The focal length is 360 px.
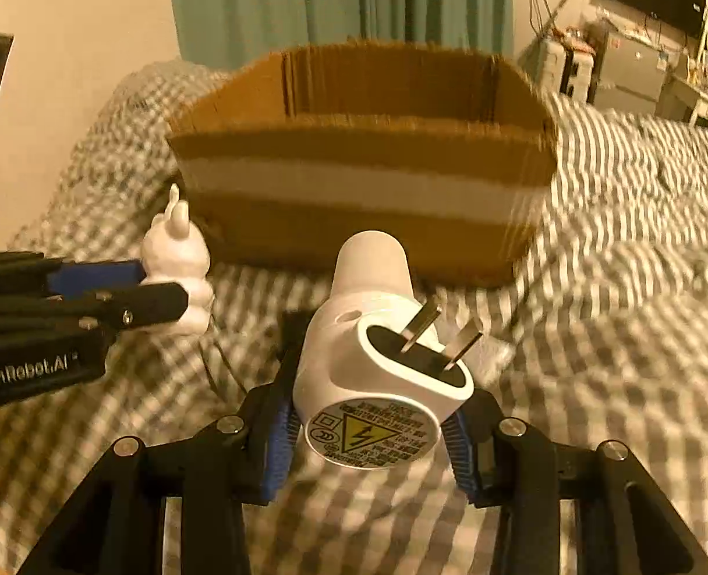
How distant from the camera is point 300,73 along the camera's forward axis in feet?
1.23

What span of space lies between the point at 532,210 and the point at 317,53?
1.015 feet

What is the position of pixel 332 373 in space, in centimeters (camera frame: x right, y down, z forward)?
(-0.5, 2.1, 8.6)

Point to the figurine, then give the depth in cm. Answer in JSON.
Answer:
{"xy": [180, 264], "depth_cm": 16.5}

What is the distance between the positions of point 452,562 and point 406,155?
207 mm

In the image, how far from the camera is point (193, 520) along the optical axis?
0.164 ft

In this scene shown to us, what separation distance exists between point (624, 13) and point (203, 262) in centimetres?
245.6

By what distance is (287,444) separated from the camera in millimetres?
86

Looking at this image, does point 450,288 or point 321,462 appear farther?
point 450,288

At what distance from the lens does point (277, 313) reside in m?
0.29

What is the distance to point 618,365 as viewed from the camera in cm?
16.6

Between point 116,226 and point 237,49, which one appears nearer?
point 116,226

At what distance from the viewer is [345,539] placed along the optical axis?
0.13 meters

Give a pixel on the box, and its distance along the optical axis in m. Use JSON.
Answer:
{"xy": [366, 178], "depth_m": 0.218}

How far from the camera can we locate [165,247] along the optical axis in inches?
6.39

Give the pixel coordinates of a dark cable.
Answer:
[234, 375]

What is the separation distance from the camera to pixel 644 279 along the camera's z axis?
0.784 ft

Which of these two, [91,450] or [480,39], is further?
[480,39]

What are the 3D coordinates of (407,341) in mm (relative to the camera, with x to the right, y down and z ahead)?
(13, 13, 87)

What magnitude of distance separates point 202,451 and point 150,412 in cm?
20.3
